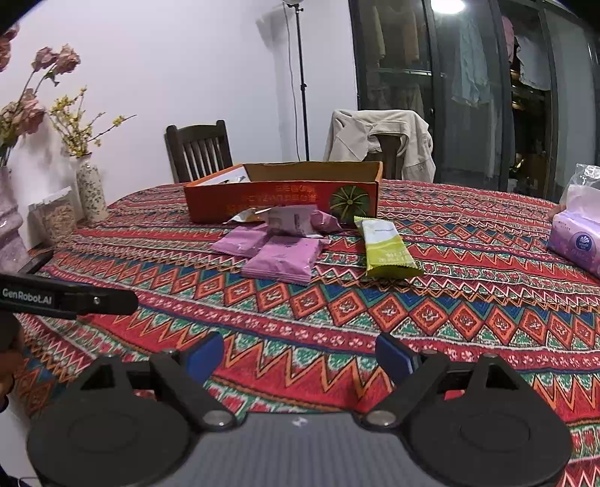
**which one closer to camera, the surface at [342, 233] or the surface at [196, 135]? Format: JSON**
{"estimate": "surface at [342, 233]"}

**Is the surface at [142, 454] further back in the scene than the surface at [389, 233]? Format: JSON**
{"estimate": false}

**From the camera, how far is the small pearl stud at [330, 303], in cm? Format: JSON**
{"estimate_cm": null}

